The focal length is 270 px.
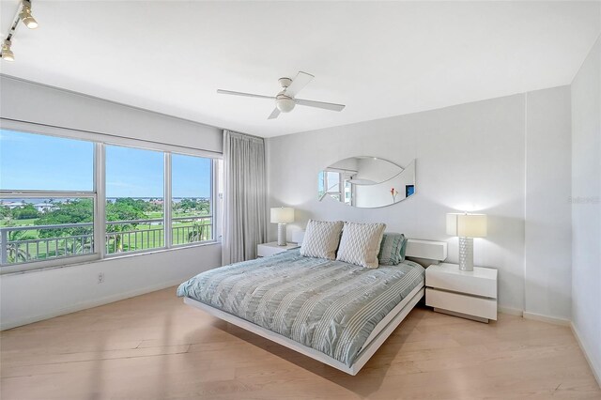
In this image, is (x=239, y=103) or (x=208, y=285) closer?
(x=208, y=285)

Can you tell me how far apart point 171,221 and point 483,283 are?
13.6 feet

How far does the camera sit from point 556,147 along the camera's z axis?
2850 millimetres

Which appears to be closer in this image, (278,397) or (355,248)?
(278,397)

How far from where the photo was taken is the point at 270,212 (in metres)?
4.88

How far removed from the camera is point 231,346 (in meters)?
2.46

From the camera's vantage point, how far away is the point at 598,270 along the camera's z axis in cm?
202

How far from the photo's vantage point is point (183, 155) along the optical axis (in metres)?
4.35

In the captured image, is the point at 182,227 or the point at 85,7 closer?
the point at 85,7

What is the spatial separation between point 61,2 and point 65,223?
100 inches

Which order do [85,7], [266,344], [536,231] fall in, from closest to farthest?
[85,7] → [266,344] → [536,231]

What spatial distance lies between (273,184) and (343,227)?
2.00 meters

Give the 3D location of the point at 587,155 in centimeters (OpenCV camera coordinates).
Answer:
(237, -37, 226)

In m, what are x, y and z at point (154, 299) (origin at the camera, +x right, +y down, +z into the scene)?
(-1.91, 1.29, 3.58)

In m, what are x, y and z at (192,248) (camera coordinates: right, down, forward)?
(-1.73, 0.77, 4.37)

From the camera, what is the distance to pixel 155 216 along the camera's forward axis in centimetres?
411

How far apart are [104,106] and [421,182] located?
4.15 metres

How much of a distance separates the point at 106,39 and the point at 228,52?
878 millimetres

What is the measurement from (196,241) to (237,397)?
3153mm

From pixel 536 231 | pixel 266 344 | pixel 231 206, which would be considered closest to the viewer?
pixel 266 344

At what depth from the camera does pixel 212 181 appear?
4.77 metres

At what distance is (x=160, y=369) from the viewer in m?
2.12

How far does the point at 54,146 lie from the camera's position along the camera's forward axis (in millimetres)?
3180
